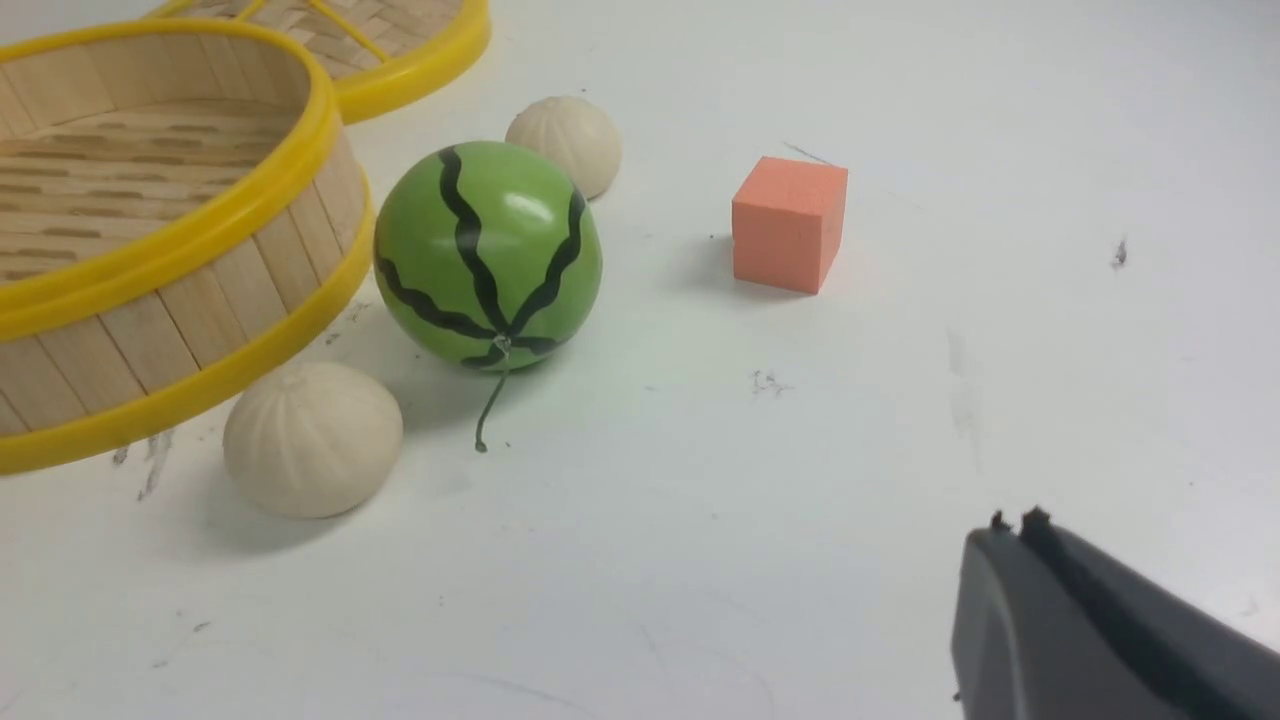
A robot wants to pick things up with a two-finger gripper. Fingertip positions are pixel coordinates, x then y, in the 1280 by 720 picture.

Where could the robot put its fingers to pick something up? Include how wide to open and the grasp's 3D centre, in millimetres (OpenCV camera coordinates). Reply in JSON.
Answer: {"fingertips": [[354, 267], [621, 245]], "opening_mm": 87, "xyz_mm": [-56, -39, 293]}

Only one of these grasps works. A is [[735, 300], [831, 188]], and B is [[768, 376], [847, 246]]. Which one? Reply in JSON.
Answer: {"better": "A", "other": "finger_hits_object"}

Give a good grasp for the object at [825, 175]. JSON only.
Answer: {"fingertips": [[722, 229], [864, 255]]}

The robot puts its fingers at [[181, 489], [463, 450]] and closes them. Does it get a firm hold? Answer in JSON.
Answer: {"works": true}

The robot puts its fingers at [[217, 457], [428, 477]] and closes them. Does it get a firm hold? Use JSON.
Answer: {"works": true}

